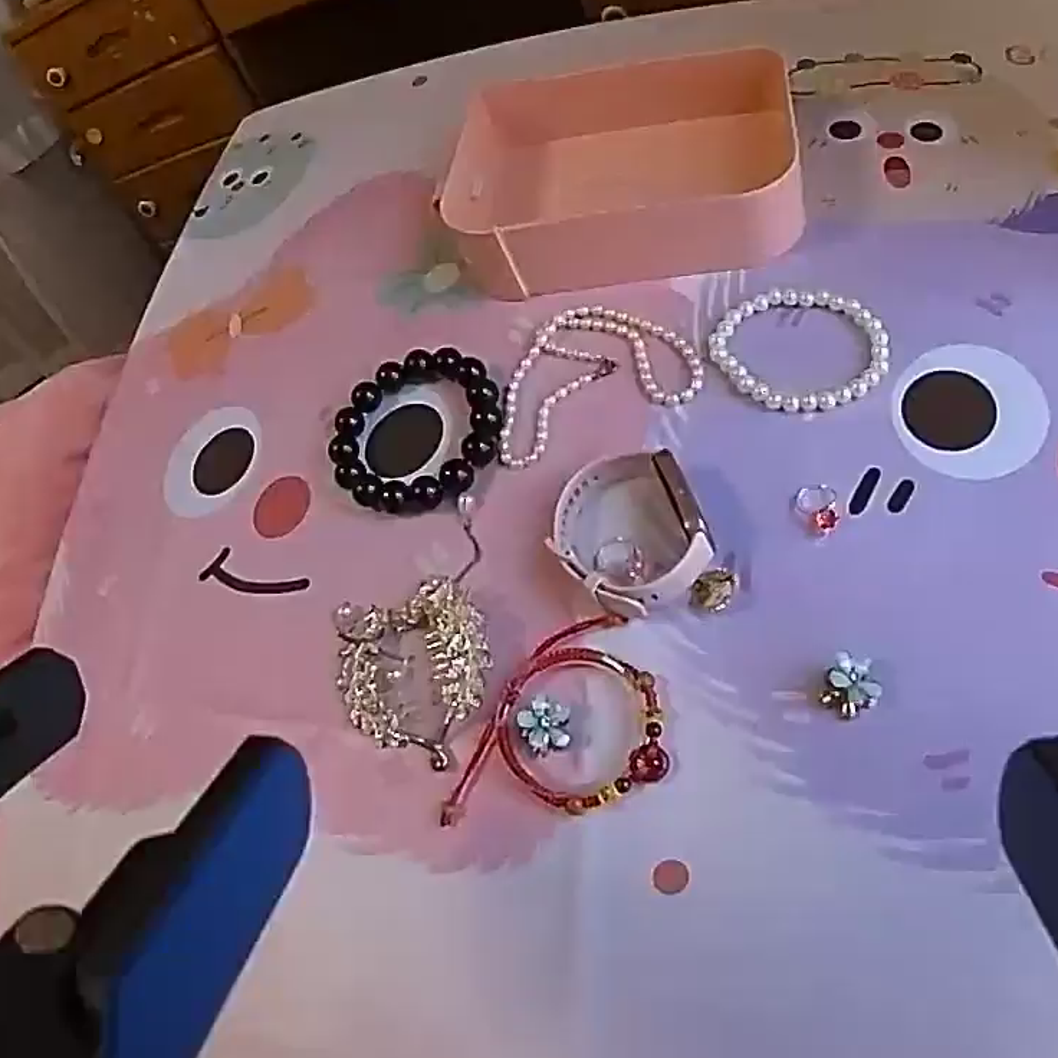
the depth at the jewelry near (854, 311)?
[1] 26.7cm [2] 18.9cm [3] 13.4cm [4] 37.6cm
[4]

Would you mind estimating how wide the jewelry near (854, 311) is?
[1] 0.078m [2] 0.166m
[1]

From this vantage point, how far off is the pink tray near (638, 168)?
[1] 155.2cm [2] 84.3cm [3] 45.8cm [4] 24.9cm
[3]

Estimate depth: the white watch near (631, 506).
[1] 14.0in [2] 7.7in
[1]

